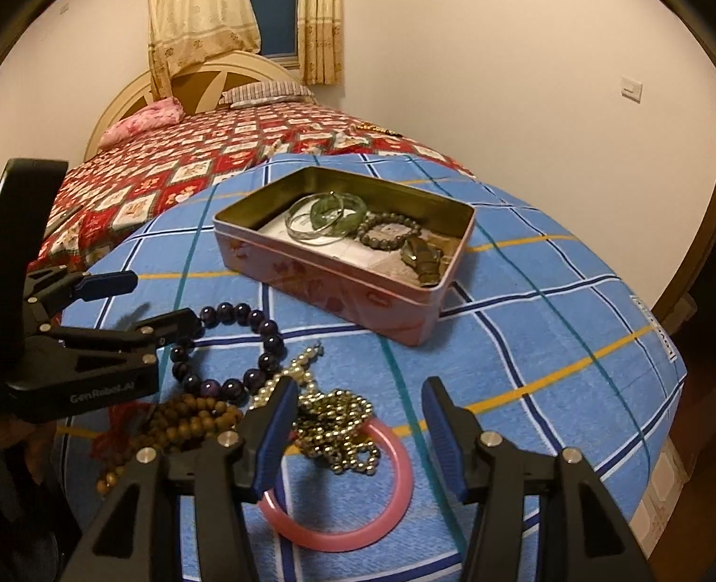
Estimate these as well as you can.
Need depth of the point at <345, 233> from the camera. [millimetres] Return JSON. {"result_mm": 288}
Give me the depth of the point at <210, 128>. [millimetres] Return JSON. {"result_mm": 950}
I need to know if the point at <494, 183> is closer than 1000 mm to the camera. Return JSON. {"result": false}
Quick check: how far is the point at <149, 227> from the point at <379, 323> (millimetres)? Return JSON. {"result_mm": 312}
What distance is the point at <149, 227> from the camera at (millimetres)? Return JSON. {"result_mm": 289}
